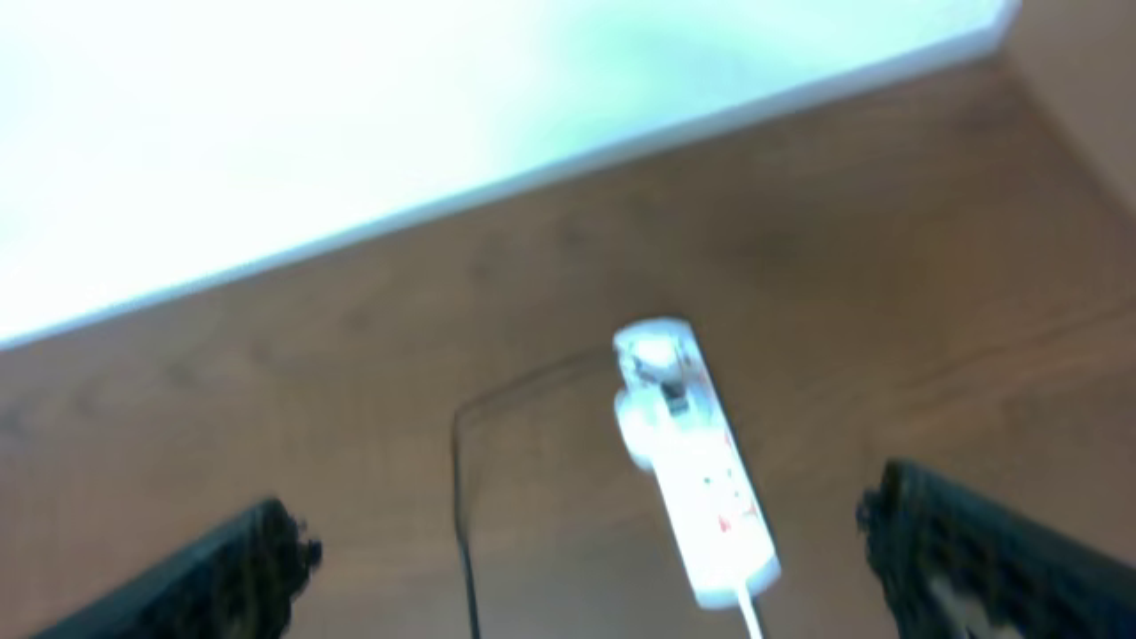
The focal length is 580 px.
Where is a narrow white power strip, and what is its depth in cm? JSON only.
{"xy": [668, 409], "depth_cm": 43.1}
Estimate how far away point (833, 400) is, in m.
0.471
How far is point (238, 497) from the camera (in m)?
0.524
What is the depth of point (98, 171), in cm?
47.6
